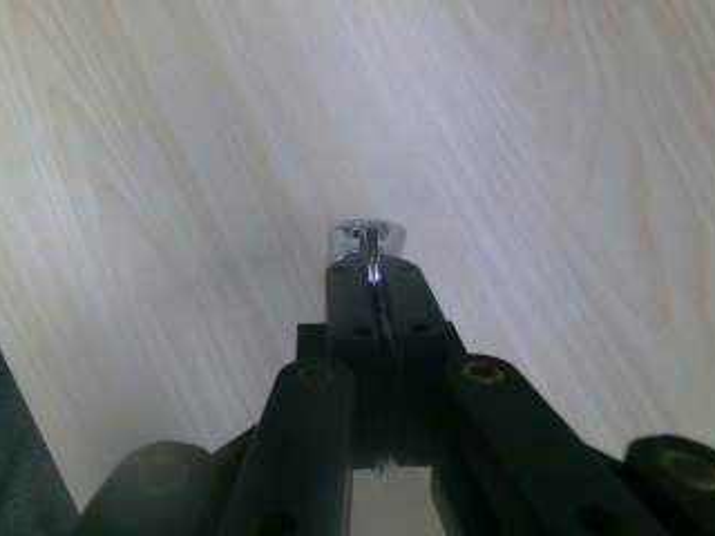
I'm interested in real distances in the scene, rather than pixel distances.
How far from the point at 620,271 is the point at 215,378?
0.519ft

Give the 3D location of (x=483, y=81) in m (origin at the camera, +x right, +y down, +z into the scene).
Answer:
(0.046, -0.069, 0.182)

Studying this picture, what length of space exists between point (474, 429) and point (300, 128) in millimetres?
148

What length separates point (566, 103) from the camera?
182 millimetres

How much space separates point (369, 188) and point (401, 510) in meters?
0.125

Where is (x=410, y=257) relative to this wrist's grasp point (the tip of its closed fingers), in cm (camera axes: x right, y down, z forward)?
(1.8, -1.0, 7.3)

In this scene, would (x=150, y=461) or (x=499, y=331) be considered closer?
(x=150, y=461)

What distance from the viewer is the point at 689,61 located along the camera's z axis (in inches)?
7.09

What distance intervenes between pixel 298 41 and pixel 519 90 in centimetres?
8.5

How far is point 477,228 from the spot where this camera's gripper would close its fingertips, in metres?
0.086

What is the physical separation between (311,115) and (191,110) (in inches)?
1.88

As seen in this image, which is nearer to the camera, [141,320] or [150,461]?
[150,461]

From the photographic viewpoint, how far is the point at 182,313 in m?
0.189

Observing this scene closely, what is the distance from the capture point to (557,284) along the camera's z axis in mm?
184

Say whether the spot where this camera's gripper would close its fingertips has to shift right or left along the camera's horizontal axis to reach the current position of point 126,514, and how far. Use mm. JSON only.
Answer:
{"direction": "left", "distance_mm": 26}

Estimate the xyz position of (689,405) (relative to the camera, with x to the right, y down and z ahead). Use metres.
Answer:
(0.121, 0.050, 0.185)

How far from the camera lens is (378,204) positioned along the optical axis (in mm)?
185

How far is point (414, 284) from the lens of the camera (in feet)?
0.338

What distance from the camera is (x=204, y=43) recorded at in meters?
0.186

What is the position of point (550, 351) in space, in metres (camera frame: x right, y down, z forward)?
(0.072, 0.031, 0.186)

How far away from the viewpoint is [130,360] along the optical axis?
0.191 metres

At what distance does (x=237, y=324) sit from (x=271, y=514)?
0.146 m

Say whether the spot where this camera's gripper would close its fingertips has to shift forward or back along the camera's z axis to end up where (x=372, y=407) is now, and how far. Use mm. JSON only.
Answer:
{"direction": "back", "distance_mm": 29}

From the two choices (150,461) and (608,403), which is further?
(608,403)

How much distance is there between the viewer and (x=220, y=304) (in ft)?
0.620
